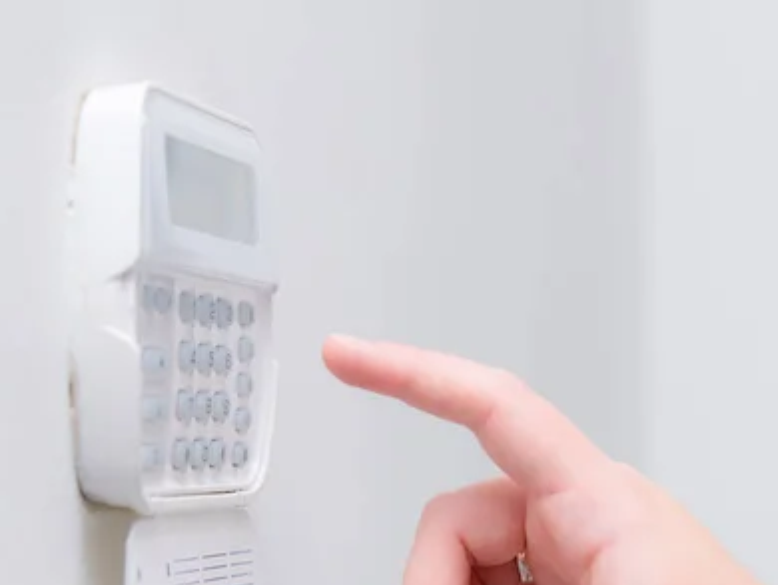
The physical length of the white plastic casing at (152, 296) comes to roughly 15.0cm.
The range from the camera to the white plastic casing at (152, 296) is 64.8cm.
